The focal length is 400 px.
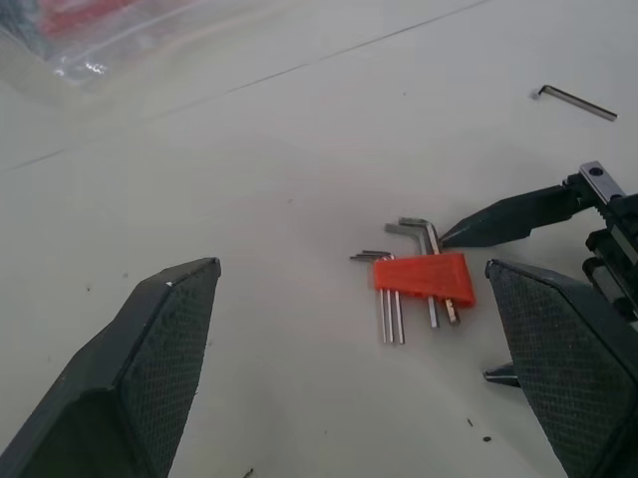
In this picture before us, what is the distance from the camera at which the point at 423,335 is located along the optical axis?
0.179m

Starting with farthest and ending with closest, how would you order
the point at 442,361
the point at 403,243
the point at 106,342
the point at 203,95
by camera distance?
1. the point at 203,95
2. the point at 403,243
3. the point at 442,361
4. the point at 106,342

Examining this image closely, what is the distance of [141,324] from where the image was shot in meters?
0.065

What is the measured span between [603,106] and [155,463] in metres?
0.408

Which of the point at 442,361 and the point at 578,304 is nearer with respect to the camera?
the point at 578,304

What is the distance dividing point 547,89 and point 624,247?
8.39 inches

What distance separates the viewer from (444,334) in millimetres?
181

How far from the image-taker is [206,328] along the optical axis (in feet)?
0.306

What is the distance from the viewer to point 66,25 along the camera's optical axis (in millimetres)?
296

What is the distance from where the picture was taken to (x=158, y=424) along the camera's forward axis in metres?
0.065

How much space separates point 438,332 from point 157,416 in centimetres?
14.2

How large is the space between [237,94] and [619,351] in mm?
275

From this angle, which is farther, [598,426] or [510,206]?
[510,206]

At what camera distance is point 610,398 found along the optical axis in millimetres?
61

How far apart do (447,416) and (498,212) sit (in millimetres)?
110

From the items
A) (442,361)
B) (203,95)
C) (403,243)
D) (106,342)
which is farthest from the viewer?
(203,95)

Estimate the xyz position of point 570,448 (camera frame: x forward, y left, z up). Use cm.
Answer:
(6.9, -4.4, -3.7)

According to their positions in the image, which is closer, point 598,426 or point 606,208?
point 598,426

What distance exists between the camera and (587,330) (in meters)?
0.066

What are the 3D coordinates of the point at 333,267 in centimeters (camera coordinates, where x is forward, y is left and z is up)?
(19.6, -0.7, -1.3)

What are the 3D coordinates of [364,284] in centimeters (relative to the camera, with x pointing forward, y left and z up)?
(19.2, -2.1, -2.1)

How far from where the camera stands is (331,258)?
19.9 centimetres

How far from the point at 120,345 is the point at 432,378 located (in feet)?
0.455
